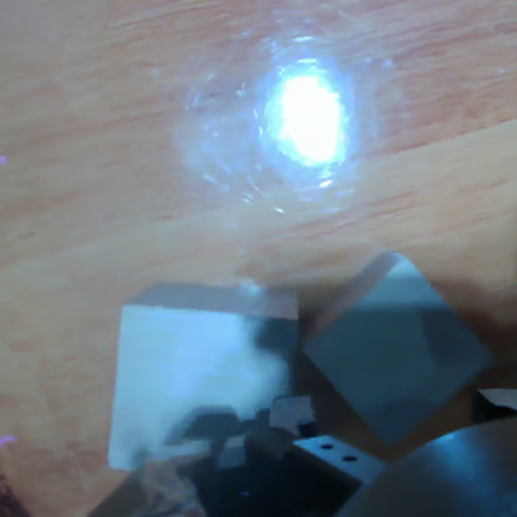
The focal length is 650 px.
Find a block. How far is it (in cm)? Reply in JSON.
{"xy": [207, 345], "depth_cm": 24.2}
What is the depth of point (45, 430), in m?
0.30
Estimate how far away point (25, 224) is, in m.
0.30
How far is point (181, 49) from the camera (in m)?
0.29
